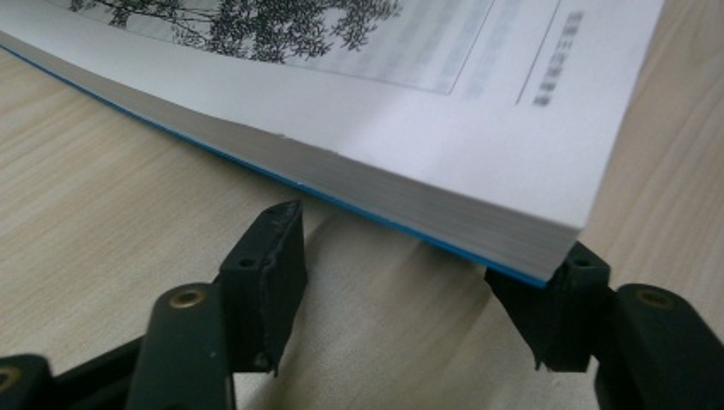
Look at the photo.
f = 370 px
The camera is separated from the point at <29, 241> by 11.2 cm.
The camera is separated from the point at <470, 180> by 6.1 cm.
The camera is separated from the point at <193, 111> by 11.4 cm.
